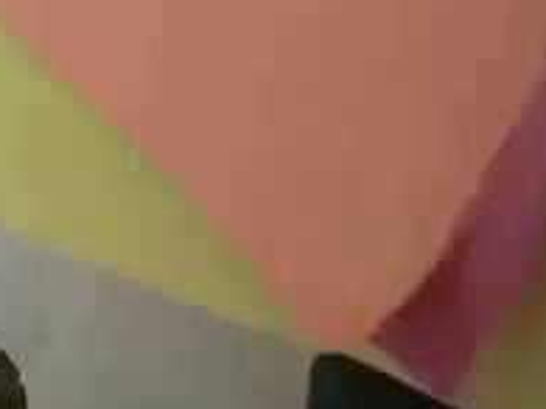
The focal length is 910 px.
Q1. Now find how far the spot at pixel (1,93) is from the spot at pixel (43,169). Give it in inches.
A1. It comes to 0.9 in.

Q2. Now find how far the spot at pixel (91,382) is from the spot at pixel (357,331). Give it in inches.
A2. It comes to 2.0 in.

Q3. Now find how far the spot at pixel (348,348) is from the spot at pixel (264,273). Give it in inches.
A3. It comes to 0.7 in.

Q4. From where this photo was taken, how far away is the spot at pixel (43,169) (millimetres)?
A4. Close to 178 mm.

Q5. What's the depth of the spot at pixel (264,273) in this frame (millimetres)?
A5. Maybe 152 mm.

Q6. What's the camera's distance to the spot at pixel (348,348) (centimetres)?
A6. 14.4 cm from the camera.

